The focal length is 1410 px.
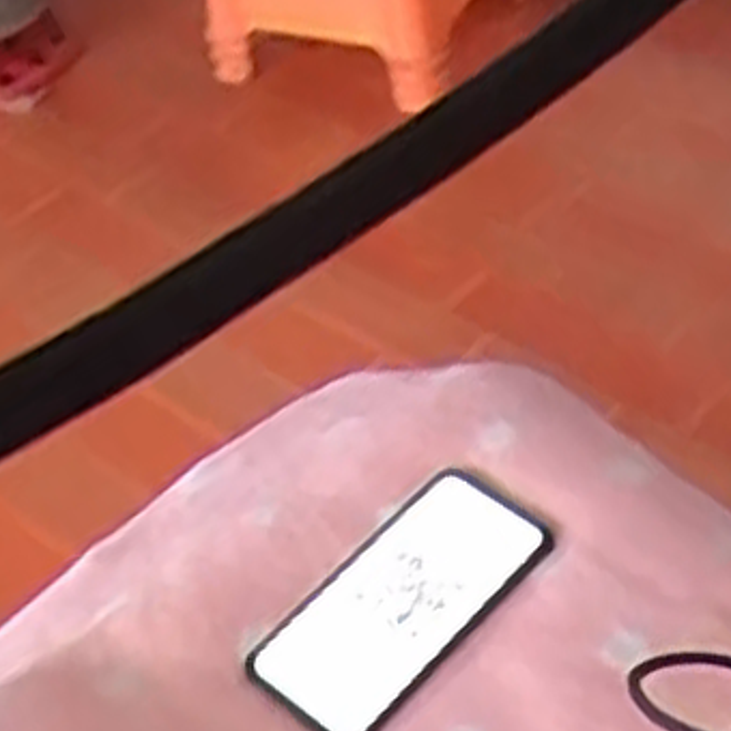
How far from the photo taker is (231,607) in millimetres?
730

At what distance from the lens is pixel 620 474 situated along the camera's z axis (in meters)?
0.762

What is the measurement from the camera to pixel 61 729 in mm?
666

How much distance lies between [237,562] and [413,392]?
0.159 metres

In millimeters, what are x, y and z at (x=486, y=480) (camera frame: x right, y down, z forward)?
(68, 64, 775)

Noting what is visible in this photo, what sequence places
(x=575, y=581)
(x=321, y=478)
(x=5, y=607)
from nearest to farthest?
(x=575, y=581) < (x=321, y=478) < (x=5, y=607)

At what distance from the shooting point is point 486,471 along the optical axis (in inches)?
30.66

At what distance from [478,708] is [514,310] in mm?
957

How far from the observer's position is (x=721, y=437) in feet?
4.726

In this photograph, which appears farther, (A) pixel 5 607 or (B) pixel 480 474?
(A) pixel 5 607

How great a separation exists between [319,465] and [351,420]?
0.149 ft

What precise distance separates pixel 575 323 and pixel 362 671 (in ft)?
3.050

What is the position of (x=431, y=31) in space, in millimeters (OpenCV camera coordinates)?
(86, -428, 1815)

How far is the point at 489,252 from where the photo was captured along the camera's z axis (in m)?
1.683

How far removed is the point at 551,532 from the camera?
739mm

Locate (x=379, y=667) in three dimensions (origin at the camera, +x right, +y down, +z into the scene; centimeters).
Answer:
(0.7, 15.0, 69.4)

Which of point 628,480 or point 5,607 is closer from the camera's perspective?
point 628,480

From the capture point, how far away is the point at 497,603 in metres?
0.716

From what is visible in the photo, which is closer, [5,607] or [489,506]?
[489,506]

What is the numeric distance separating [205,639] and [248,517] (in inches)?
3.43

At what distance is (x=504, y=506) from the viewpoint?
74.6cm

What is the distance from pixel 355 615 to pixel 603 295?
3.084 feet

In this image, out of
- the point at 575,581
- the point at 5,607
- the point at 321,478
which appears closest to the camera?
the point at 575,581
